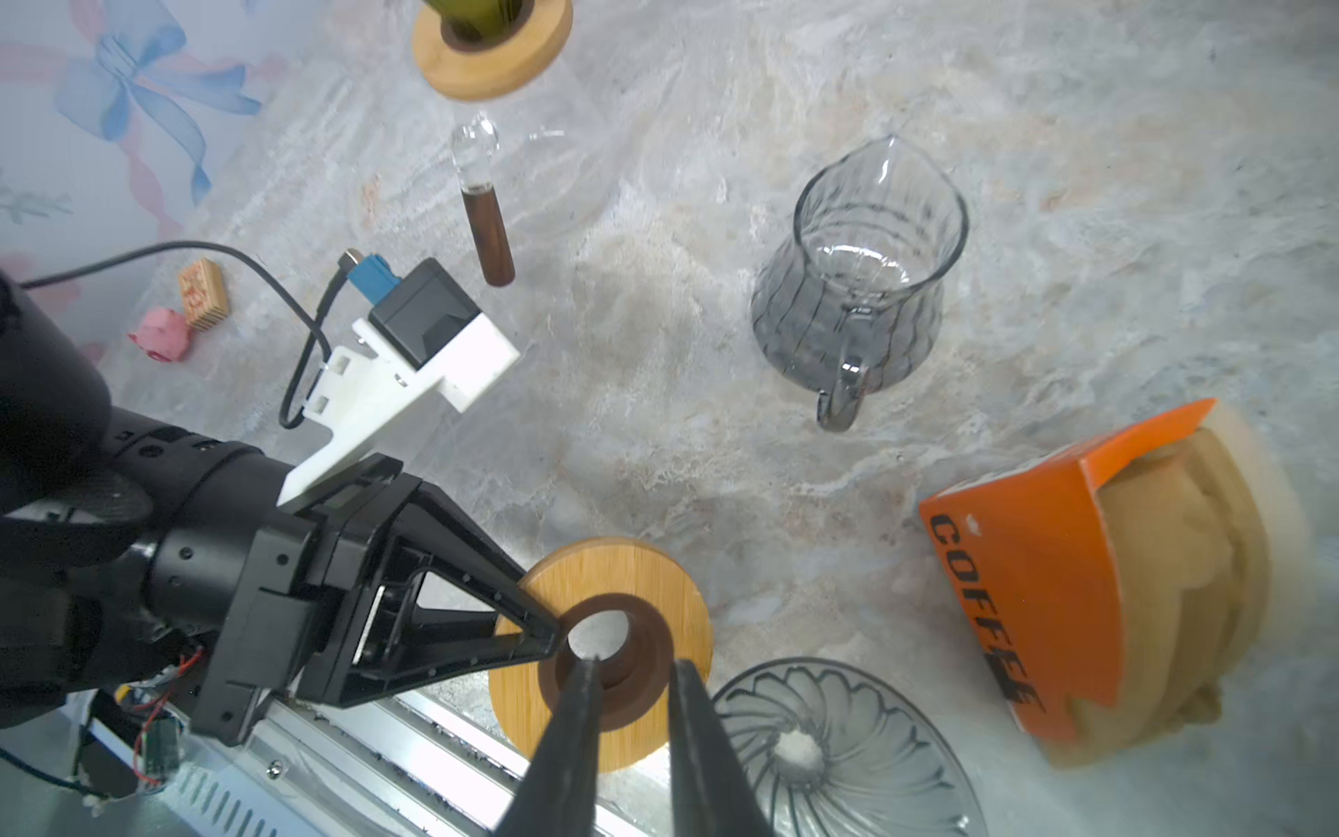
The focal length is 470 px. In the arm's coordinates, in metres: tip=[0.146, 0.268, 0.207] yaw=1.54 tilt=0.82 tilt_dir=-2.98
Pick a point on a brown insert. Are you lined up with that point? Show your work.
Brown insert: pixel (634, 672)
Spot straight below the gripper: (688, 633)
Offset right in the picture ~ -0.026 m
Offset up in the picture ~ -0.017 m
Picture right, in the arm's axes = (cos(yaw), sin(yaw)) = (cos(1.54), sin(1.54)) = (0.031, 1.000)
Picture up, in the arm's axes = (-sin(yaw), cos(yaw)) = (-1.000, 0.031)
Move = offset right * picture right + offset up * picture up = -0.026 * (0.031, 1.000) + (-0.017) * (-1.000, 0.031) = (0.016, -0.027) m
New position = tip + move = (0.146, 0.268) + (0.016, -0.027) = (0.162, 0.241) m
Length of the move = sqrt(0.016**2 + (-0.027)**2) = 0.031 m
Lined up (within 0.02 m)? 0.031 >= 0.02, so no
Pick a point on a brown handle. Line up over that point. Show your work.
Brown handle: pixel (481, 201)
Spot straight below the gripper: (688, 633)
Offset right in the picture ~ -0.116 m
Offset up in the picture ~ 0.234 m
Picture right, in the arm's axes = (cos(yaw), sin(yaw)) = (cos(1.54), sin(1.54)) = (0.031, 1.000)
Picture up, in the arm's axes = (-sin(yaw), cos(yaw)) = (-1.000, 0.031)
Move = offset right * picture right + offset up * picture up = -0.116 * (0.031, 1.000) + 0.234 * (-1.000, 0.031) = (-0.238, -0.109) m
New position = tip + move = (0.146, 0.268) + (-0.238, -0.109) = (-0.092, 0.159) m
Length of the move = sqrt((-0.238)**2 + (-0.109)**2) = 0.262 m
Lined up before moving (within 0.02 m)? 0.262 >= 0.02, so no
